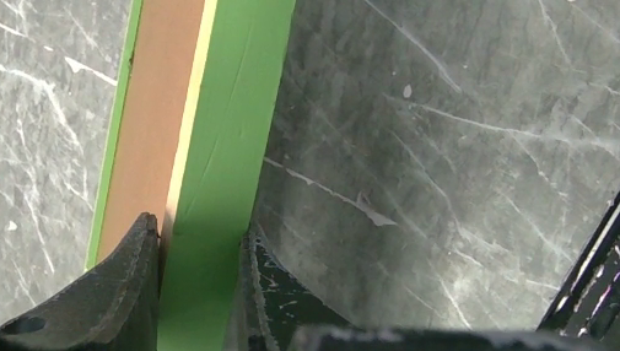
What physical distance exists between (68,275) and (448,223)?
342mm

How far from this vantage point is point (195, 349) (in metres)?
0.14

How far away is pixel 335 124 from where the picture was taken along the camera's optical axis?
0.39 meters

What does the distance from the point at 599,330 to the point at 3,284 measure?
0.51 metres

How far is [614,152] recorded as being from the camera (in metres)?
0.33

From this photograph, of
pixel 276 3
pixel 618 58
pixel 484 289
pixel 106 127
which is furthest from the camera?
pixel 106 127

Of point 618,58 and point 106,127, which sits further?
point 106,127

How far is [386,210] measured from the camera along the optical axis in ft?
1.24

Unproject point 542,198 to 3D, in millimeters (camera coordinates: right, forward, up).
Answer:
(139, 347, -14)

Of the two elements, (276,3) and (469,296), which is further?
(469,296)

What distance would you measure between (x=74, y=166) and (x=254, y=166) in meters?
0.39

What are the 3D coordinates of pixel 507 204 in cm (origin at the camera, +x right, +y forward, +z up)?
(12.1, 35.3, -1.8)

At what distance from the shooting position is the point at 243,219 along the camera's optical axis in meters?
0.14

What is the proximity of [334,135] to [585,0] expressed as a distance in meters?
0.17

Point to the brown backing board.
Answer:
(157, 115)

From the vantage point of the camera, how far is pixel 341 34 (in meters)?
0.38

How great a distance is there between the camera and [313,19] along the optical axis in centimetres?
38.6

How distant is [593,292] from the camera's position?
0.34 metres
